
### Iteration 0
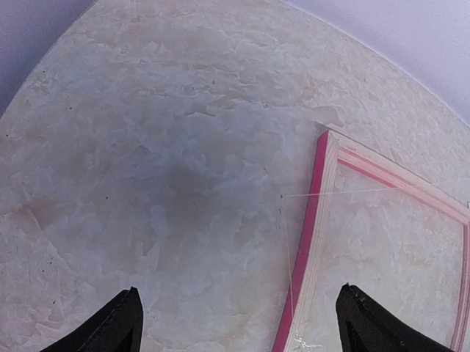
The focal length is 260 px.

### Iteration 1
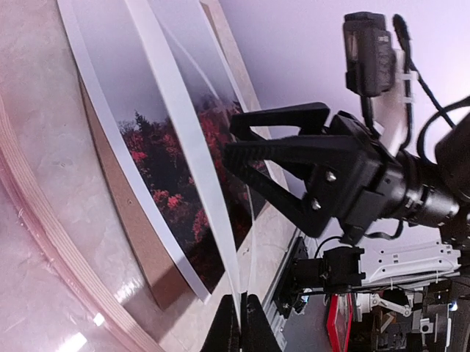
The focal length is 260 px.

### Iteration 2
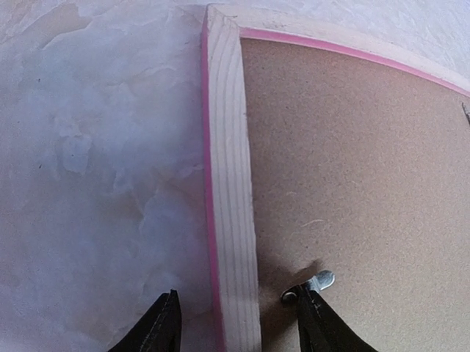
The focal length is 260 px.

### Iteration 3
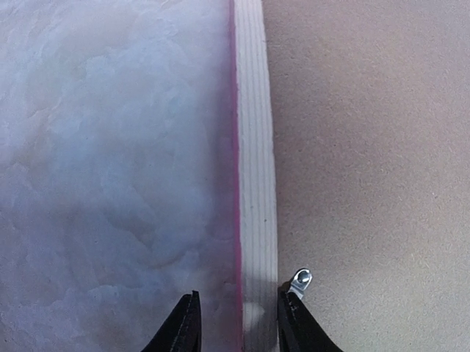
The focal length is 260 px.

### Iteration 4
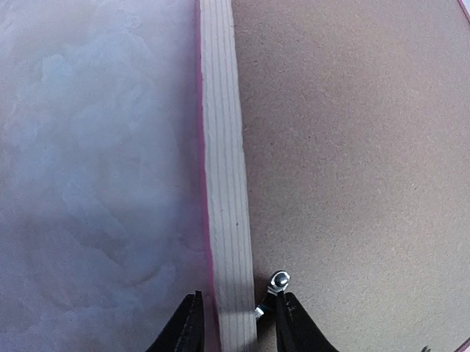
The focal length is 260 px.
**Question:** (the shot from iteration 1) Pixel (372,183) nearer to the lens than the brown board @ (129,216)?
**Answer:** Yes.

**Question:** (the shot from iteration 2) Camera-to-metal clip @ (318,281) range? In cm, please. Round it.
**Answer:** 11 cm.

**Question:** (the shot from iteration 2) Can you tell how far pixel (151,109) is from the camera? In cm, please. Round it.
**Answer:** 11 cm.

